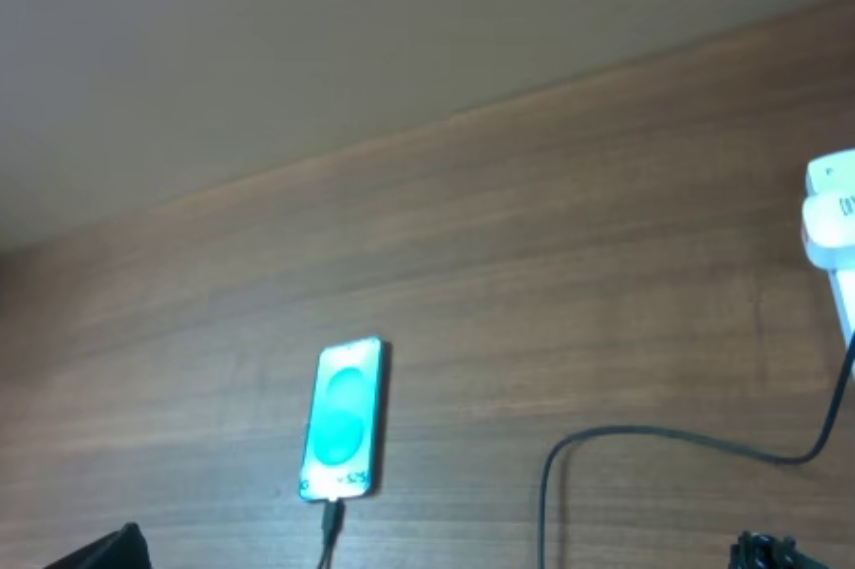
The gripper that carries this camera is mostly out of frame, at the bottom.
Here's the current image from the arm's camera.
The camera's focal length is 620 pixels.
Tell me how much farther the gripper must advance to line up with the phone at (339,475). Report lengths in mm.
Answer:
Approximately 334 mm
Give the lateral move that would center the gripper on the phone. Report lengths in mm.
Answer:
Left by 87 mm
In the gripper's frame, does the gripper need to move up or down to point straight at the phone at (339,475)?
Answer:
Down
